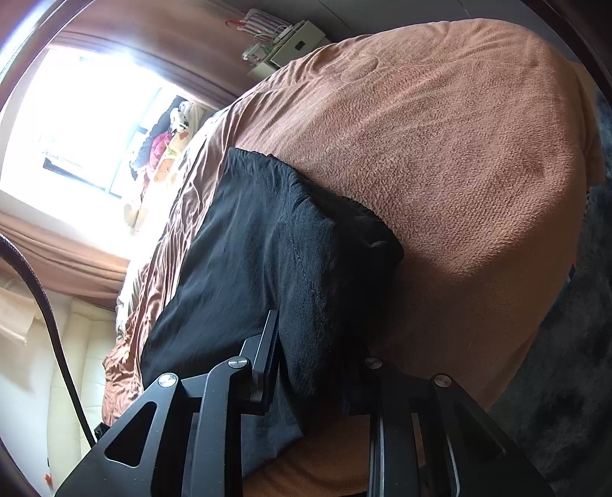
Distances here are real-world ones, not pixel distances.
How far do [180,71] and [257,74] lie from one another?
1.614 feet

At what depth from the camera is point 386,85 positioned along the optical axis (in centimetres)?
19.1

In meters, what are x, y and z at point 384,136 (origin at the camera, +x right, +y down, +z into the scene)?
(0.065, -0.099, 0.172)

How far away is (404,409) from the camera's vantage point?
55 millimetres

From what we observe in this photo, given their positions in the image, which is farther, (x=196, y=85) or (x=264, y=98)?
(x=196, y=85)

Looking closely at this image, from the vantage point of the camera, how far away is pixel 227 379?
0.218 ft

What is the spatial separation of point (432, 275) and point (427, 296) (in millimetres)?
11

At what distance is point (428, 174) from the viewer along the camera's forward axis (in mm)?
133

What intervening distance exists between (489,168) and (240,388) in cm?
15.8

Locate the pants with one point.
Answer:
(260, 260)

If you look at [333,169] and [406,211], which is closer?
[406,211]

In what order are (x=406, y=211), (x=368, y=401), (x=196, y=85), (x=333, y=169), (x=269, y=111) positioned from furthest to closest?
(x=196, y=85) > (x=269, y=111) > (x=333, y=169) > (x=406, y=211) > (x=368, y=401)

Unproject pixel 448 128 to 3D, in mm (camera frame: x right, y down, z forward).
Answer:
(98, -89, 128)

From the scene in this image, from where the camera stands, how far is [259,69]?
112.5 centimetres

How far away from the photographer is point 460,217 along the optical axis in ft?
0.363

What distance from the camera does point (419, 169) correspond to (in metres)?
0.139

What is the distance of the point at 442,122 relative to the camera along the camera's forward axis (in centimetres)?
13.3

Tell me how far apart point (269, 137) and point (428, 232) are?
290 mm
